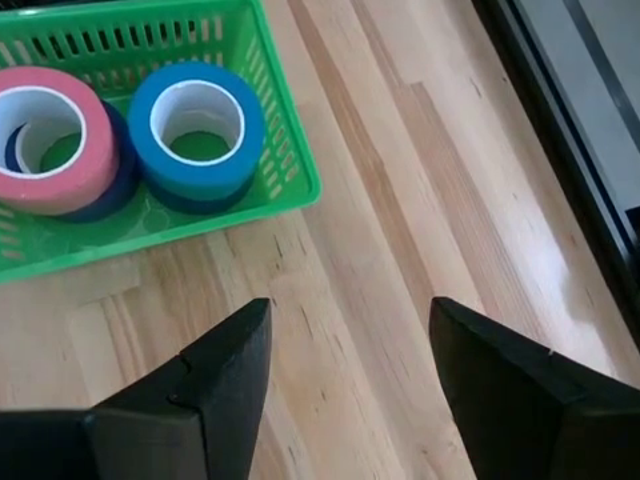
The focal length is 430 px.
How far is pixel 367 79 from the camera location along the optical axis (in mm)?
283

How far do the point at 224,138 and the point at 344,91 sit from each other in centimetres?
8.8

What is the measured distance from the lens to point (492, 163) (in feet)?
0.96

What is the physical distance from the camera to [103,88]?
23.1 centimetres

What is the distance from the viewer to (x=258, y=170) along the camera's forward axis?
0.793 ft

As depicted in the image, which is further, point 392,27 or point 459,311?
point 392,27

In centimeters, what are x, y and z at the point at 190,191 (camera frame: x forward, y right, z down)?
(19.6, -5.9, -2.2)

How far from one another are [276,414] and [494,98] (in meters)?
0.25

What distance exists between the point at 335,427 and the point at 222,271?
0.10m

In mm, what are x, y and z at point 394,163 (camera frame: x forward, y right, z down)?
(274, 47, -48)

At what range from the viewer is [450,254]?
0.883ft

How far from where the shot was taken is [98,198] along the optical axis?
196mm

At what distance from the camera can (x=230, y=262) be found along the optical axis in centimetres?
23.5

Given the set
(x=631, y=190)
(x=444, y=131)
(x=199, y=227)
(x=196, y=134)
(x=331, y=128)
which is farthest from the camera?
(x=631, y=190)

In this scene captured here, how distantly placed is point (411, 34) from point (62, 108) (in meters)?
0.23

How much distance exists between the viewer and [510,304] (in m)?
0.27

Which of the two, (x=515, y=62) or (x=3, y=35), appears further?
(x=515, y=62)

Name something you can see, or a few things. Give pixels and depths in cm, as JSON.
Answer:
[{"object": "pink tape roll", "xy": [30, 138], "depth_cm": 20.0}]
